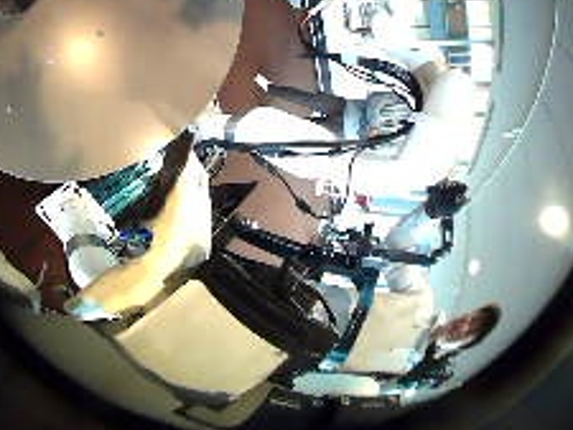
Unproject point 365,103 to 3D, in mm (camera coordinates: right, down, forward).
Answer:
(609, -739, 1211)

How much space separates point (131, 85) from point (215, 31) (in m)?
0.274

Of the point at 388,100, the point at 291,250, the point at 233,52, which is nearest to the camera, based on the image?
the point at 233,52

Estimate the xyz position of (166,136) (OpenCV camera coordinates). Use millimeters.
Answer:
(-270, -145, 370)

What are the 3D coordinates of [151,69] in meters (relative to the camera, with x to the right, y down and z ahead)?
(-0.284, -0.248, 0.257)

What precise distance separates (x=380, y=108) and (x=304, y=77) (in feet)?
5.921

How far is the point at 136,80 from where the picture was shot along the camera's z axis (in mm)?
247

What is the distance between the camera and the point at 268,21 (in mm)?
1291

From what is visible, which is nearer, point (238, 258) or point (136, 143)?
point (136, 143)

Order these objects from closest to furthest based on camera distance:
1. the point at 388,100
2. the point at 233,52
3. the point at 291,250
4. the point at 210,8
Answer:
1. the point at 210,8
2. the point at 233,52
3. the point at 291,250
4. the point at 388,100

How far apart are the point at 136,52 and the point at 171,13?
0.422ft

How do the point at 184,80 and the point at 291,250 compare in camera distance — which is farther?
the point at 291,250

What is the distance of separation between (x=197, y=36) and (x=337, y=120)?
1280 mm

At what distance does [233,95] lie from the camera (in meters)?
1.376

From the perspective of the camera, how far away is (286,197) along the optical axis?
2.943 meters

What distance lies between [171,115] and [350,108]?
4.290ft

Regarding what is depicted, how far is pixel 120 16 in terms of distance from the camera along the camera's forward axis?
0.140 metres

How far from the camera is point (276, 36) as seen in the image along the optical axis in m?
1.503

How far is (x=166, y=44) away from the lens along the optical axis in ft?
0.805

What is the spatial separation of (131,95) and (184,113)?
0.139 meters

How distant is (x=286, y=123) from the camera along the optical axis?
0.363 meters

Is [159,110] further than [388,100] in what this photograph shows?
No

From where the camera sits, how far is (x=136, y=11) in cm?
15.2
